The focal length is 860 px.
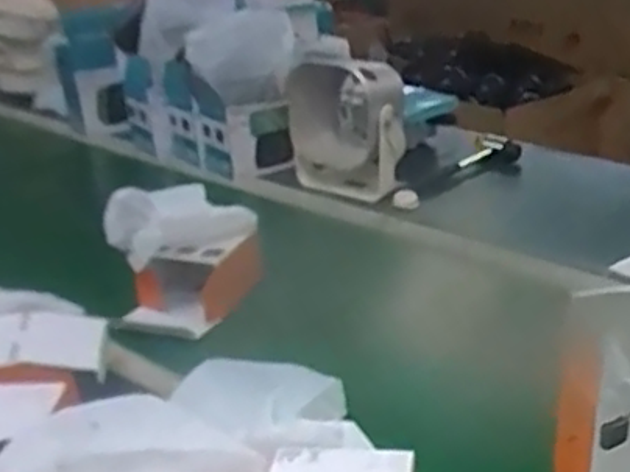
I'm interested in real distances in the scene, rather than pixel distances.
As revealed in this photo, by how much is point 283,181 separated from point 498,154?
0.315 m

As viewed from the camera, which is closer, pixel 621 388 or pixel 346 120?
pixel 621 388

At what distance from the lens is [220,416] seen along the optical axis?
634 mm

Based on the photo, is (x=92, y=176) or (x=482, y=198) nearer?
(x=482, y=198)

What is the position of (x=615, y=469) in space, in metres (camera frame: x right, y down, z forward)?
(0.209, 0.163, 0.571)

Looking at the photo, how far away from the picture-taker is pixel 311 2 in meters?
1.391

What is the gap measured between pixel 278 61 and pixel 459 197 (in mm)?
302

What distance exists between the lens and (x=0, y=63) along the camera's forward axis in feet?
5.269

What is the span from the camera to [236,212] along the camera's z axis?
0.949 m

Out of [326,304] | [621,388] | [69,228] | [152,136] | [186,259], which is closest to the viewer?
[621,388]

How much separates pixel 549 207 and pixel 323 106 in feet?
1.097

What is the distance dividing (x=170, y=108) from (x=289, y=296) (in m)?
0.312

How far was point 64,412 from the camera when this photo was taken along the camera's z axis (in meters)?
0.613

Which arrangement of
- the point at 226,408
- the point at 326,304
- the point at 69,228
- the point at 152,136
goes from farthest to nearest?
the point at 69,228 → the point at 152,136 → the point at 326,304 → the point at 226,408

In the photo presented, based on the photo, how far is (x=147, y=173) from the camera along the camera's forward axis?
1361mm

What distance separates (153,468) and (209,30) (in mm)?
751

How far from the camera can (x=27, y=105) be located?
1587mm

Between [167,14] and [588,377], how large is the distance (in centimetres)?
91.4

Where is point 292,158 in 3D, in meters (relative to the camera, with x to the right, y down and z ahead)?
(-0.028, -0.108, 1.275)

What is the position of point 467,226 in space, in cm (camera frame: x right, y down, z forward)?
(20.2, -1.3, 114.3)

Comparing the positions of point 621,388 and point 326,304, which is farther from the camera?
point 326,304

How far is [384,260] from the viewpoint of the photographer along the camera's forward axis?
45.91 inches

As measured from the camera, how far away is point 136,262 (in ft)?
2.969
